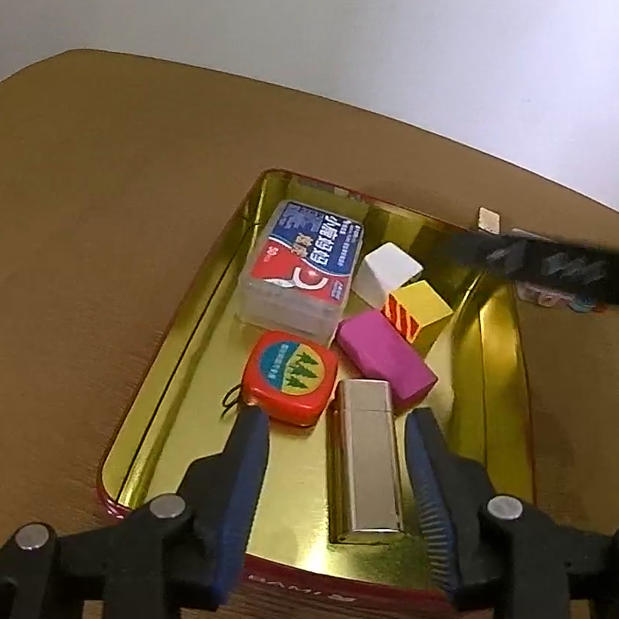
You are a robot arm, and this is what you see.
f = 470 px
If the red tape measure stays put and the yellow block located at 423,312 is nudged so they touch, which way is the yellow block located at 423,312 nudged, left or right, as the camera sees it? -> left
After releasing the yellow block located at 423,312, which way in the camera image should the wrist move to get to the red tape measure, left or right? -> left
